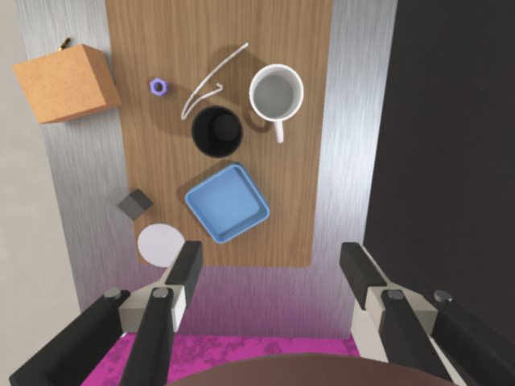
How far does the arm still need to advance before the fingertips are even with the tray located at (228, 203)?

39.3 centimetres

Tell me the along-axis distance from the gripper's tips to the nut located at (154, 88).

39.7 centimetres

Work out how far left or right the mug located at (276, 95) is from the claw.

right by 2.8 centimetres

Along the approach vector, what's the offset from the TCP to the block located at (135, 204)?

35.7 centimetres

